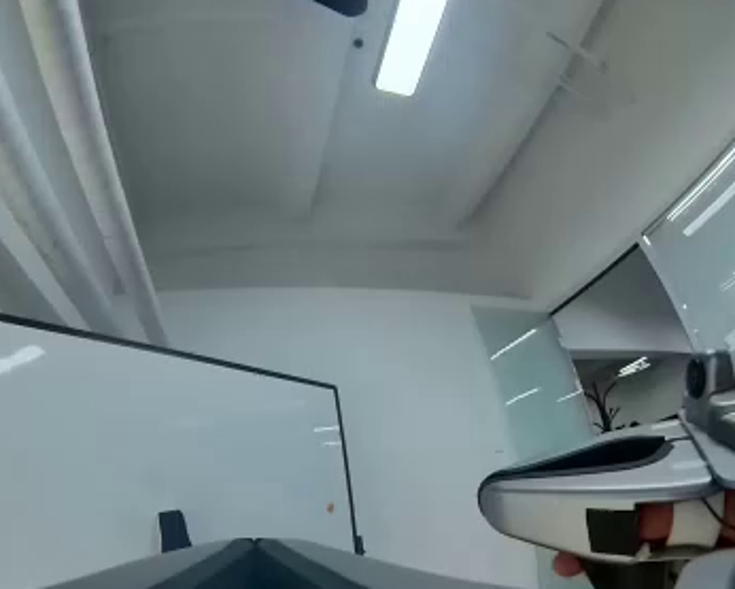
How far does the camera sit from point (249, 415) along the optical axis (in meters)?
0.864

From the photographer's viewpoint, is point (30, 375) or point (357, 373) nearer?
point (30, 375)

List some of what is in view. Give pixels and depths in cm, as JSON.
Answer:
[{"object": "eraser", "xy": [173, 532], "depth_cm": 48.5}]

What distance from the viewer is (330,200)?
248.9 cm

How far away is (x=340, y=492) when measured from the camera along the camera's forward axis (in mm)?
1027

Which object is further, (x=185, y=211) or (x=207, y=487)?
(x=185, y=211)

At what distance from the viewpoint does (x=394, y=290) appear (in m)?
2.199

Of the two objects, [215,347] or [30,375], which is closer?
[30,375]

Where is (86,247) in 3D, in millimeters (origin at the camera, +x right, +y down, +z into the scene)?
(-889, -213, 812)

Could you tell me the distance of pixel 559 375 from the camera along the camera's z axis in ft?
7.524

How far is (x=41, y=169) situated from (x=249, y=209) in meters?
1.695

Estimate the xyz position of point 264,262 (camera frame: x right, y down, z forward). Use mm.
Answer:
(-632, -218, 1986)

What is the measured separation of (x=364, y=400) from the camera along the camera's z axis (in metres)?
1.627

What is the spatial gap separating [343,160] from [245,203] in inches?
30.11

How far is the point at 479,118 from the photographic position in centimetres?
217.9

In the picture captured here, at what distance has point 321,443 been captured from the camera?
3.490 feet

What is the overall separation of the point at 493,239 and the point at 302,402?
7.712ft

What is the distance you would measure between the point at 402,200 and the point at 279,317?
57.31 inches
